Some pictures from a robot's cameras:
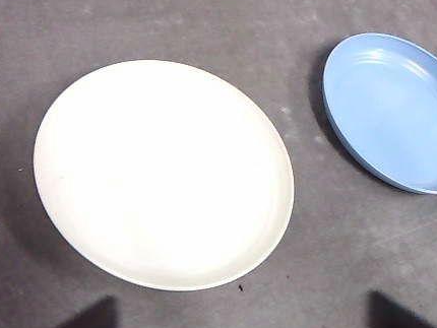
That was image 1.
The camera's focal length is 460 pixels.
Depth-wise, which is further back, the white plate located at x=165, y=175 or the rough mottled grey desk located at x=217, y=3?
the rough mottled grey desk
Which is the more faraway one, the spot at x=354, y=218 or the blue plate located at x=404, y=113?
the blue plate located at x=404, y=113
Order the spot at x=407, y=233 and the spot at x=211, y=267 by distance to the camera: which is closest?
the spot at x=211, y=267
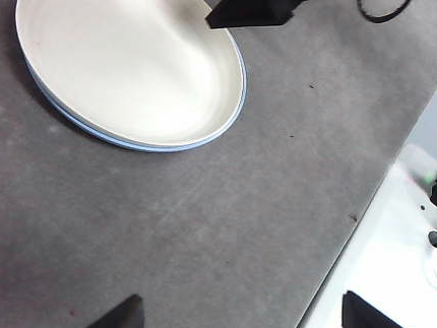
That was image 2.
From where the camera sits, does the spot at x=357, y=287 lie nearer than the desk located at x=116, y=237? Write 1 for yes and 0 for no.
0
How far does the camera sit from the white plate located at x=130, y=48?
0.449 meters
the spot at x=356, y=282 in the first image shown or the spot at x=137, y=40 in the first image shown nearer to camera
the spot at x=356, y=282 in the first image shown
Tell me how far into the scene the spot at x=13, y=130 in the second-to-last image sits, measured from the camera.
0.367 meters
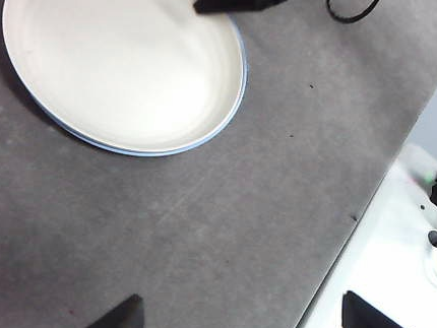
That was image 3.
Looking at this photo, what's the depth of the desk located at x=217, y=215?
0.405 meters
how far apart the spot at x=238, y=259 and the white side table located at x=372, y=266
0.143 meters
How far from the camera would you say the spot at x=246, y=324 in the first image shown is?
0.342 meters
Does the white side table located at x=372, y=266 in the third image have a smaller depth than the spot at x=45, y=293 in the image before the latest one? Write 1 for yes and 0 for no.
0
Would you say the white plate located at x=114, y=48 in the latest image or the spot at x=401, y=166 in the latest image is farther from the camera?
the spot at x=401, y=166 in the latest image
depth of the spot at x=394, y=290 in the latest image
0.434 meters
